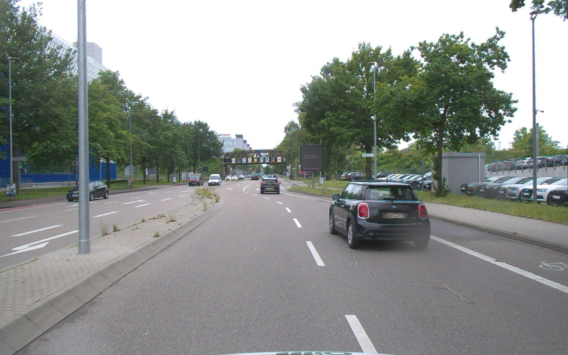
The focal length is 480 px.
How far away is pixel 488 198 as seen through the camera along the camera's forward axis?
80.6 ft

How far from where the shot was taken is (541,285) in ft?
22.5

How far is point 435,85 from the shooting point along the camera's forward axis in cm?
2517

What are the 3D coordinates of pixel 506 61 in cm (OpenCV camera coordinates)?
(1150, -571, 2526)

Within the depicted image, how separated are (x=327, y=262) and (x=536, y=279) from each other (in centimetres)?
330

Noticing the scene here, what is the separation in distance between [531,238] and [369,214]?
15.5 ft

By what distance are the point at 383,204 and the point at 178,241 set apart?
15.2ft

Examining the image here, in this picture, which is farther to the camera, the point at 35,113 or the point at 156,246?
the point at 35,113

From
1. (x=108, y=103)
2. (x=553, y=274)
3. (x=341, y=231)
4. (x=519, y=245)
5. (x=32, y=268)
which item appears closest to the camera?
(x=32, y=268)

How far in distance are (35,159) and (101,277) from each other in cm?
5951

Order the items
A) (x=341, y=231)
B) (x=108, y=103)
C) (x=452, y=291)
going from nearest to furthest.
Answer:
(x=452, y=291) → (x=341, y=231) → (x=108, y=103)

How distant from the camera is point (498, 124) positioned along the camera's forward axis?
25.0 m

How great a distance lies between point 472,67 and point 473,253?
21.5m

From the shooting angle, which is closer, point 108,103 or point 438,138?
point 438,138

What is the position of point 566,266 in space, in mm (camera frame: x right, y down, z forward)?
(4831, 1515, 8309)

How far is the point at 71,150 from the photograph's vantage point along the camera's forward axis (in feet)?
177

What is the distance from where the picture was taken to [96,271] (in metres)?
6.48

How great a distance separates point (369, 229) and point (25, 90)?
130 ft

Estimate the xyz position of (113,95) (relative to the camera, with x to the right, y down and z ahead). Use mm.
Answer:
(-23618, -10102, 64502)

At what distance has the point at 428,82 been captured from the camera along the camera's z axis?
25.7 m

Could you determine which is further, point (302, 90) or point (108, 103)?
point (108, 103)

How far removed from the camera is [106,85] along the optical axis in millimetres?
66855

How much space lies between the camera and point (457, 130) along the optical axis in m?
25.3
